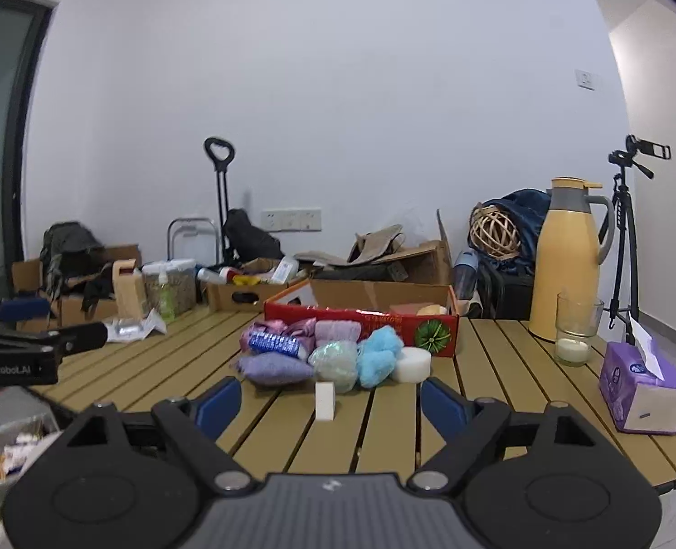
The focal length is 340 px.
Query: what is distance of the small white block at (325, 401) to the camera
Use cm.
Result: 35.6
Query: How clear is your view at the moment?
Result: The scene is evenly lit and mostly clear, though the image looks a little soft.
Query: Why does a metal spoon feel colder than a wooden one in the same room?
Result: Metal conducts heat away from your hand faster than wood does.
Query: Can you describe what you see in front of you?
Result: I see my gripper facing a slatted table with a pile of soft items, an open box and assorted household things in front of a plain wall.
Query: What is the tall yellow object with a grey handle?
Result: A jug or vacuum flask
